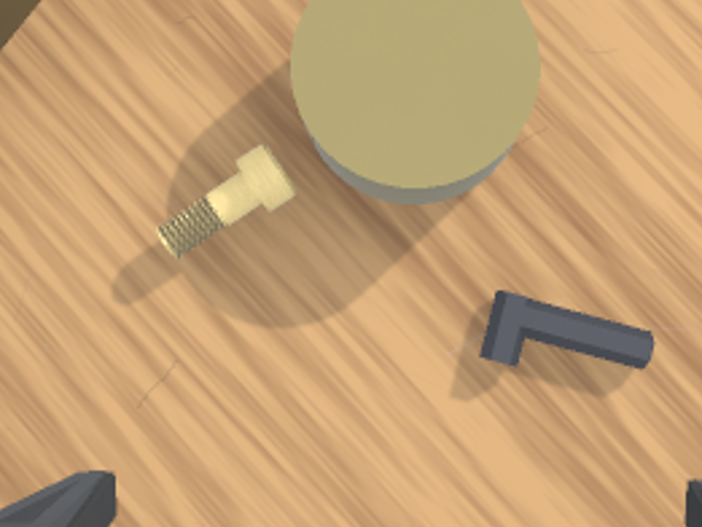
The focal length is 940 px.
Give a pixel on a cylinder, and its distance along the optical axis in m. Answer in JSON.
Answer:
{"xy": [415, 73], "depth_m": 0.217}

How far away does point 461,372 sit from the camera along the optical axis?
24.0 cm

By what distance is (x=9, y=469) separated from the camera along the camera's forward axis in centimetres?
24.5

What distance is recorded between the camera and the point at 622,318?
9.42 inches

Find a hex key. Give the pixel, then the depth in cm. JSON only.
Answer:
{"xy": [560, 332], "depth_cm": 23.1}

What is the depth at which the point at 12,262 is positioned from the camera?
9.77 inches

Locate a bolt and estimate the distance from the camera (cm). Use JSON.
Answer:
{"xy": [229, 200], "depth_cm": 23.4}

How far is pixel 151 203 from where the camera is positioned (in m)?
0.247

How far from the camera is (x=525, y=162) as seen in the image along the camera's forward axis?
24.3cm

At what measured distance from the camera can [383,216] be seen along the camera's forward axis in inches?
9.61
